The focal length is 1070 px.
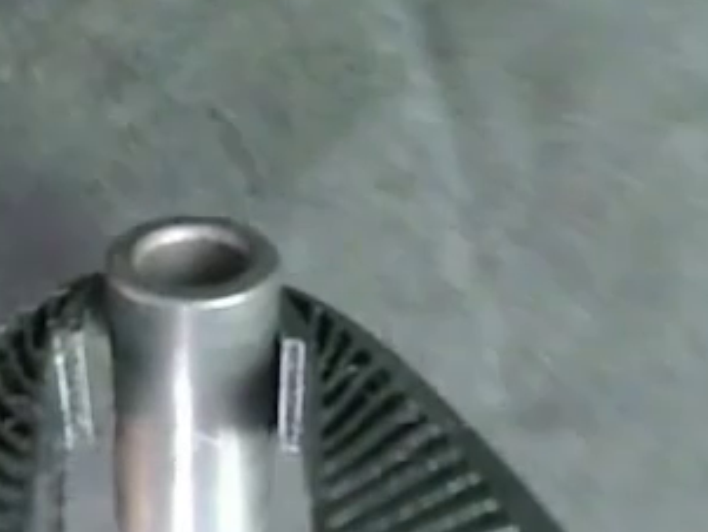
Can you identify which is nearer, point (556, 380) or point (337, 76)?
point (337, 76)

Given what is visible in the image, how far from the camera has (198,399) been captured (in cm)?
12.2

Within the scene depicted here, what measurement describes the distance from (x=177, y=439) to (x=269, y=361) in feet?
0.045

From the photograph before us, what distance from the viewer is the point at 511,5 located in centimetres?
14.3

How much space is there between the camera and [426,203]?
0.510 ft

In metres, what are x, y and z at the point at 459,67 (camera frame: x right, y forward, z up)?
(0.014, 0.146, 0.027)

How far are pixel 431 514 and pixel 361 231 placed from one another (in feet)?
0.209

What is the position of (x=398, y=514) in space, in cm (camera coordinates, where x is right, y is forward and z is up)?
(0.4, 9.8, -2.2)

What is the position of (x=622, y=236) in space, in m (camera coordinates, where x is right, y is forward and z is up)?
(0.039, 0.163, 0.005)

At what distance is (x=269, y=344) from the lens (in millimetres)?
125

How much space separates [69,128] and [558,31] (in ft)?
0.221

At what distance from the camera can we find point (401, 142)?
150 millimetres

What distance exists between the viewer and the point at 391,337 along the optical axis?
0.543 ft

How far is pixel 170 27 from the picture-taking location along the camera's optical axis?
0.136m

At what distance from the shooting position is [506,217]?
0.158 metres

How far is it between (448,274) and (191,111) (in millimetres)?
46

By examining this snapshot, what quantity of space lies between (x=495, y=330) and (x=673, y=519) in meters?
0.050

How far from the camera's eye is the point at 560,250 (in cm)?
16.3

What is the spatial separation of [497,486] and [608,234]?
7.0 centimetres
